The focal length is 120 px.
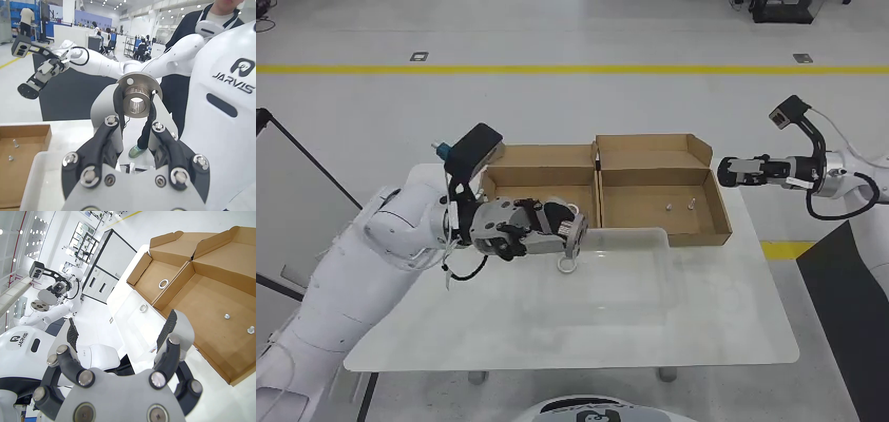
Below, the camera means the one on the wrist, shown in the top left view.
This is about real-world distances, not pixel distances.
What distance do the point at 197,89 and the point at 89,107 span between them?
123.3cm

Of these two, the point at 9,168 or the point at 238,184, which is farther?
the point at 9,168

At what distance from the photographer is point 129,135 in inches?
65.27

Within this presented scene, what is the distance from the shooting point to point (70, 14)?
4.990m

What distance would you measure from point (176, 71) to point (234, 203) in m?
1.678

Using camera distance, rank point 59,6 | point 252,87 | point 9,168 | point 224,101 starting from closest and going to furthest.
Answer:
point 252,87 → point 224,101 → point 9,168 → point 59,6

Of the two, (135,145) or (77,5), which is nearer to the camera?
(135,145)

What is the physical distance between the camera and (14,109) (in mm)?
1664

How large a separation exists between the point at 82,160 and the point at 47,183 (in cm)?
47.6

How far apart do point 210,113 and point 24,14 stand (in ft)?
18.254

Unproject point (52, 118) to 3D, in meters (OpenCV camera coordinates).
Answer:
(-0.804, 0.136, 1.298)

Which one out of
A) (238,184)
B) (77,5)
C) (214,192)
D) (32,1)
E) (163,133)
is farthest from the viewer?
(77,5)

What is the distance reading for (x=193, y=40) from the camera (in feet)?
1.139

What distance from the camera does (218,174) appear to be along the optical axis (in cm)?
25.1

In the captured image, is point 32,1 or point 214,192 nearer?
point 214,192

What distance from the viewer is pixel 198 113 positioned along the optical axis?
0.274 m

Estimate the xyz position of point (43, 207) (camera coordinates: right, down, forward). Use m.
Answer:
(-0.252, 0.305, 0.357)

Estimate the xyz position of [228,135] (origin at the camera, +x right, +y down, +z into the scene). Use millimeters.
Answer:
(191, 58, 213)

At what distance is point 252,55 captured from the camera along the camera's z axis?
0.167 m

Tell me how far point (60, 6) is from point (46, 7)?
0.810m

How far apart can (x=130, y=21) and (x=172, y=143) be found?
23.292 feet

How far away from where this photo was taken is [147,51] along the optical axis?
519.0 centimetres

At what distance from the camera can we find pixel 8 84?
2.146m
